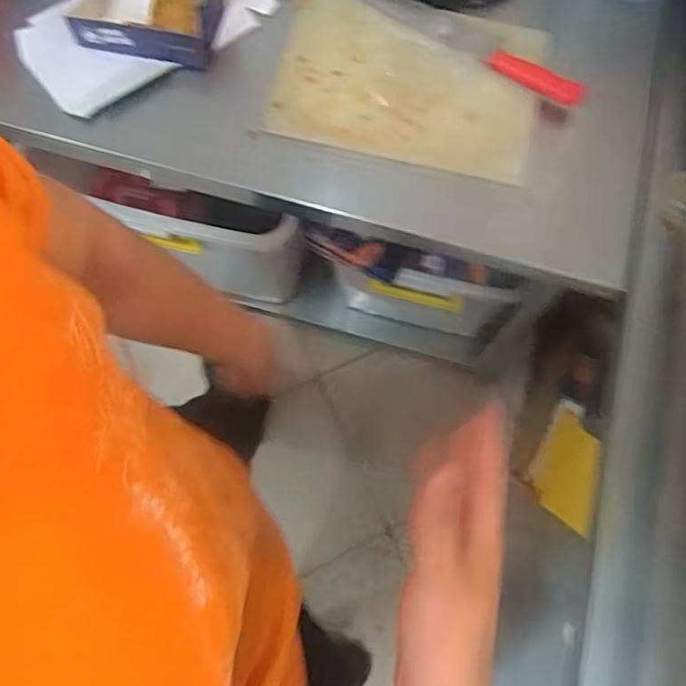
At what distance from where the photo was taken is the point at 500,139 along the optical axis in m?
0.807

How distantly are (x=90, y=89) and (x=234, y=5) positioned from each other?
0.231m

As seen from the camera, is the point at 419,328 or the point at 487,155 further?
the point at 419,328

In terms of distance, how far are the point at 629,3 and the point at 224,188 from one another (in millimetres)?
643

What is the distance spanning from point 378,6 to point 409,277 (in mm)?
439

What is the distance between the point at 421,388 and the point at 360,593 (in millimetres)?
478

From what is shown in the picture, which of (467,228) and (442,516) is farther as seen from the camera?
(467,228)

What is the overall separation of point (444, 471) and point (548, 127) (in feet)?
2.008

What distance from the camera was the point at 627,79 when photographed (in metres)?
0.954

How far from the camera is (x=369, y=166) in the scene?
2.645 feet

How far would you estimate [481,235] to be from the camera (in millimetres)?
771

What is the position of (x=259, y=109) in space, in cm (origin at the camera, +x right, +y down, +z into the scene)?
(-10.9, -30.7, 83.2)

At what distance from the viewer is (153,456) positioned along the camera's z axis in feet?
1.283

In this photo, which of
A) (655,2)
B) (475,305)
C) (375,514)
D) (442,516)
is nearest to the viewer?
(442,516)

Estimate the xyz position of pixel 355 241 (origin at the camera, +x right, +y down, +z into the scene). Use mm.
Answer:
(21, -169, 1048)

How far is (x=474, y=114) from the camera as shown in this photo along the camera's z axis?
80.7 centimetres

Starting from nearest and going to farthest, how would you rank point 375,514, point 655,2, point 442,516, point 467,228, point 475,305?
point 442,516 < point 467,228 < point 655,2 < point 475,305 < point 375,514

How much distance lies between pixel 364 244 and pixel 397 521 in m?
0.716

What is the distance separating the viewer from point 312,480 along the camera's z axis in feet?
4.950

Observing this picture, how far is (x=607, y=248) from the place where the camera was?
2.493 ft

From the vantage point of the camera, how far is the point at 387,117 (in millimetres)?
808

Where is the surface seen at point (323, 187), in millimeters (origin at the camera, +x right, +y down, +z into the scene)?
(-24, -196, 797)

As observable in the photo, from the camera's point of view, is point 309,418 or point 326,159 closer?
point 326,159
